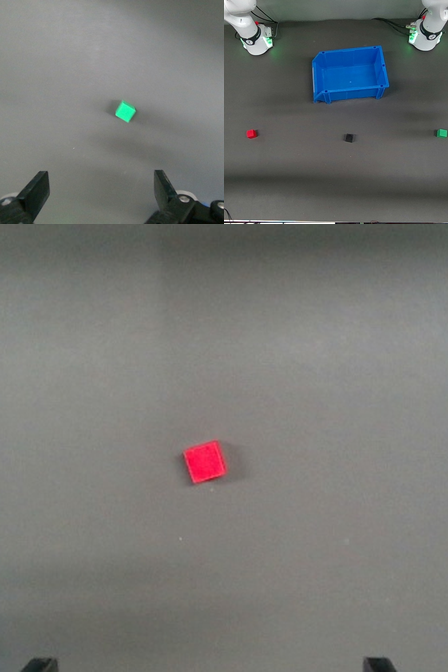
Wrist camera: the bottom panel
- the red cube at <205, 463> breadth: 4.6 centimetres
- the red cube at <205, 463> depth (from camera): 57.4 centimetres
